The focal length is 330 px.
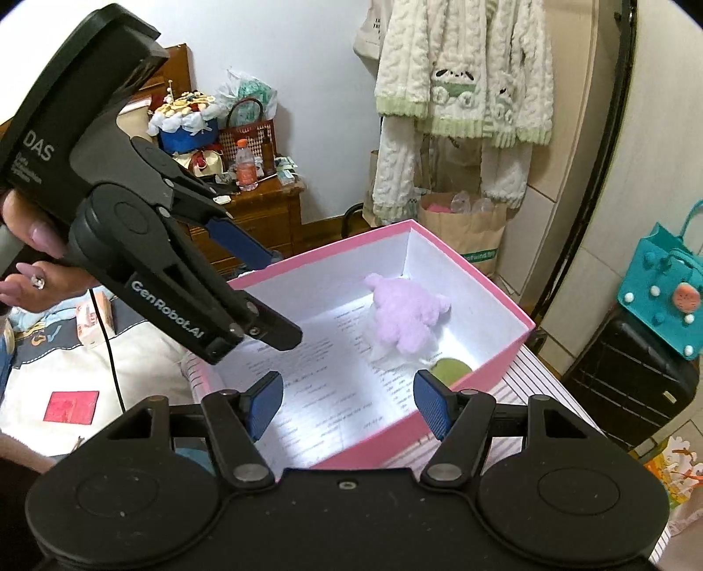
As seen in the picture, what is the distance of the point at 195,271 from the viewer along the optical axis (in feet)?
0.423

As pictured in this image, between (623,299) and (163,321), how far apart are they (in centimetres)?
88.4

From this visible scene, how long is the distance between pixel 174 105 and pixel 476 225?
3.474 ft

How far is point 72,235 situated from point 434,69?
82.5cm

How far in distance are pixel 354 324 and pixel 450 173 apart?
110.3cm

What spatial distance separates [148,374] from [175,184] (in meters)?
0.585

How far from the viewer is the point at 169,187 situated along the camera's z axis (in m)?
0.150

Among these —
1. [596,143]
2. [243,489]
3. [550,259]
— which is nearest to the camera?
[243,489]

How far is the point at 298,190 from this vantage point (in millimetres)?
995

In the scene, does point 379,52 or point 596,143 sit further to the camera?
point 379,52

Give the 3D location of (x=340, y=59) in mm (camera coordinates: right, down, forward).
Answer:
(-25, -976, 1043)

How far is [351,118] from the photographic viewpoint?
4.082 ft

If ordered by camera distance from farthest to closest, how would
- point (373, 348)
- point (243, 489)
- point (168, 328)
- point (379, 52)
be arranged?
point (379, 52)
point (373, 348)
point (168, 328)
point (243, 489)

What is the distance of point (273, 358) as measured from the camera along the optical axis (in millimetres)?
370

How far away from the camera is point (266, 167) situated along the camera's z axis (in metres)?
1.006

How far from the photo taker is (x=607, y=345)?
622mm

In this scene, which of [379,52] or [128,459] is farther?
[379,52]

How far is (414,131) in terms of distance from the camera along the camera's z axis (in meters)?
0.781

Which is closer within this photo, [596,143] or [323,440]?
[323,440]

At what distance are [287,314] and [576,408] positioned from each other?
37.6 centimetres

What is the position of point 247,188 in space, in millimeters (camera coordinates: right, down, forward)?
(-318, -368, 964)

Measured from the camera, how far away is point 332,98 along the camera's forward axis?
3.784 feet

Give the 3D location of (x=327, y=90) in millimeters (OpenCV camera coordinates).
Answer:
(-77, -866, 1121)
